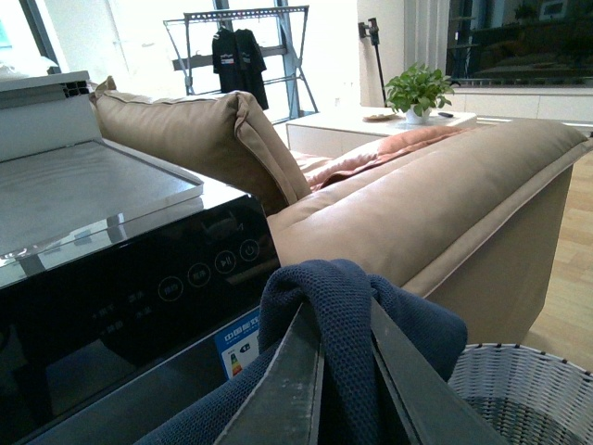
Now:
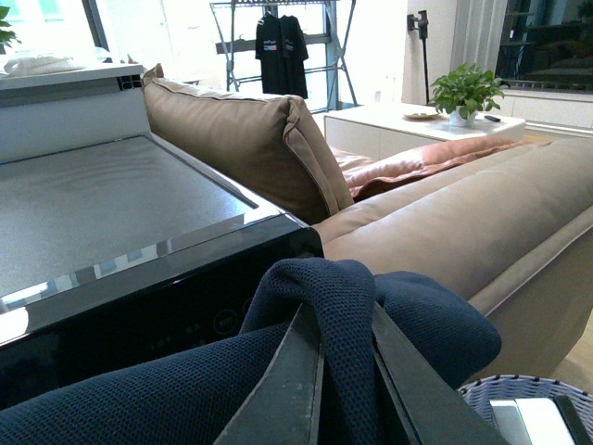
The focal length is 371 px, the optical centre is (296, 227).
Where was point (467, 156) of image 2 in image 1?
[419, 144]
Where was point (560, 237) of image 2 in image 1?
[506, 208]
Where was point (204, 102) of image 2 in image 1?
[156, 108]
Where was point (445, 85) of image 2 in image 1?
[398, 86]
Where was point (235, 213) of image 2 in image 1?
[179, 191]
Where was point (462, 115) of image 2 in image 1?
[417, 113]
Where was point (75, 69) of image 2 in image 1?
[17, 78]
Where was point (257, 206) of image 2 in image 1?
[201, 183]
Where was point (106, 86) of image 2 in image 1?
[51, 94]
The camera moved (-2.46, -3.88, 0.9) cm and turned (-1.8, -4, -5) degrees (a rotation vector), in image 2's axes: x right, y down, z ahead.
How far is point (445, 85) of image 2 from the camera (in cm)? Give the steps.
Same point in image 1: (398, 86)
Lens distortion: small
Corrected for the turn = (398, 86) rotated by (1.8, 4, 5) degrees = (441, 80)
Parallax in y = 80 - 85 = -5 px, too small to triangulate
Depth ≈ 222.8 cm
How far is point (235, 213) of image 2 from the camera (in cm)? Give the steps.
Same point in image 1: (179, 191)
Lens distortion: small
Corrected for the turn = (179, 191) rotated by (1.8, 4, 5) degrees = (210, 171)
Parallax in y = 171 - 213 = -42 px
Pixels from centre = 171 - 227 = -56 px
Depth = (focal length * move down - pixels from centre * move ahead) / parallax = (371 * (-3.88) - (-56) * 0.9) / (-42) = (-1439.48 - (-50.4)) / (-42) = -1389.08 / (-42) = 33.1 cm
